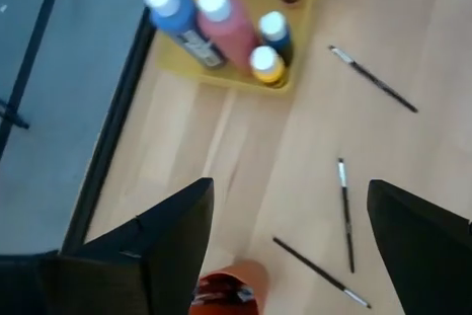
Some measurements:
In pixel coordinates where y counts downward from the top row, which of the pink bottle seen at 223,17 or the yellow bottle seen at 268,71 has the larger y value?
Answer: The yellow bottle.
Quick one, camera's view: which side of the pink bottle seen at 223,17 is closer to the gripper, right or left?
Answer: Right.
